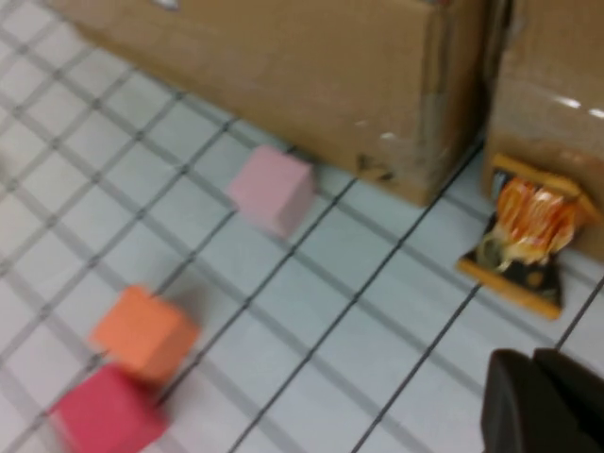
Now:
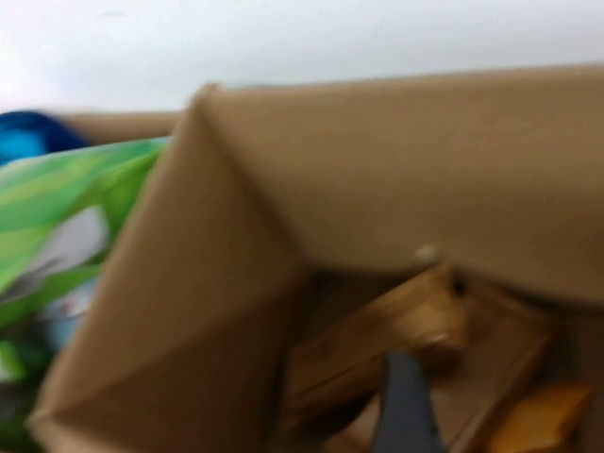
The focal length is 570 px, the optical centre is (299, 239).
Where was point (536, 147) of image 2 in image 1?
out of view
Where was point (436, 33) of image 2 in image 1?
out of view
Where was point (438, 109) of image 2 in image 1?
out of view
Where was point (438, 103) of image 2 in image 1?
out of view
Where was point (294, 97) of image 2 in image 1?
out of view
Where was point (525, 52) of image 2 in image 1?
out of view
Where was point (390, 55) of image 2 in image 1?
out of view
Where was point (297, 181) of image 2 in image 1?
out of view
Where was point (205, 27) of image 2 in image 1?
out of view
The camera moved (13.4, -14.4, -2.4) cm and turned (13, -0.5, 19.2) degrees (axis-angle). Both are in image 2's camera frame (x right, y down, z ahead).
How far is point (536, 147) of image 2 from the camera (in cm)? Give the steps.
Same point in image 1: out of view, so can't triangulate
Estimated depth ~ 23.9 cm
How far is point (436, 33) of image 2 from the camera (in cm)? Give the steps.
Same point in image 1: out of view, so can't triangulate
Estimated depth ~ 24.8 cm
